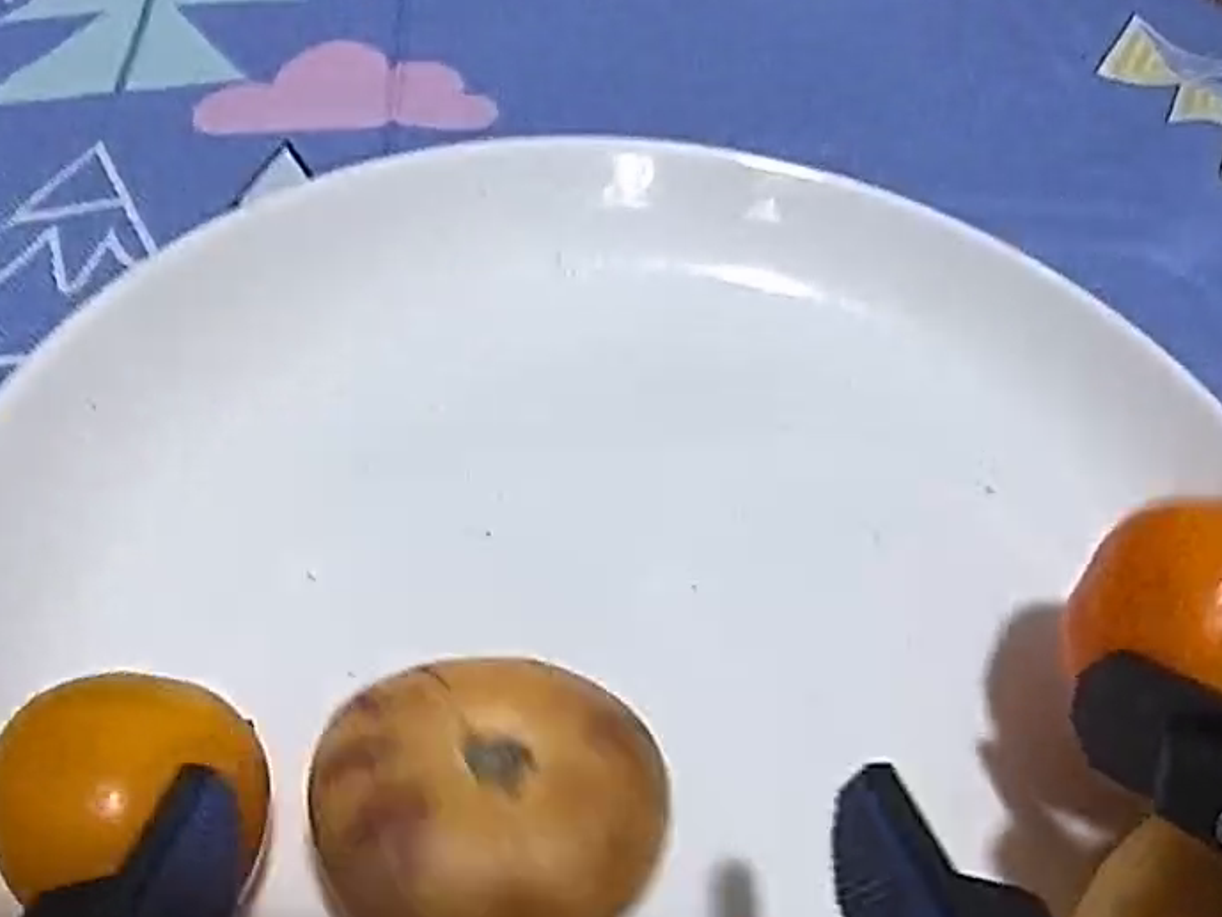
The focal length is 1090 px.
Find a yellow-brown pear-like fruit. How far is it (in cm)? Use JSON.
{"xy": [486, 816], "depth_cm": 12.6}
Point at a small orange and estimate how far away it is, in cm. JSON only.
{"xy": [98, 783], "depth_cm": 12.2}
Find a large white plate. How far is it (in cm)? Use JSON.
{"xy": [550, 407], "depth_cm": 21.7}
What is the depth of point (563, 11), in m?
0.342
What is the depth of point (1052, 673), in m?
0.189
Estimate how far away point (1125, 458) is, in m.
0.209
